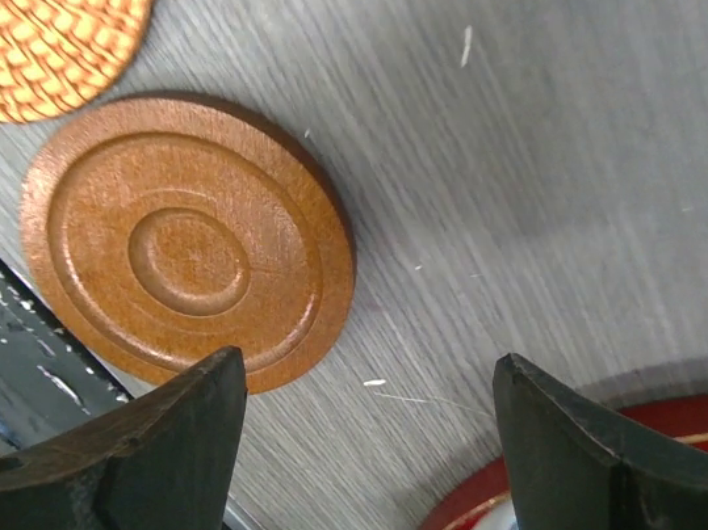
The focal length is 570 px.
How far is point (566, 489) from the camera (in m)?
0.092
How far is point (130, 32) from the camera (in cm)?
15.4
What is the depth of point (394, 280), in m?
0.195
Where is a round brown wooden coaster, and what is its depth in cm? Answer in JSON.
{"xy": [191, 251], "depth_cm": 18.7}
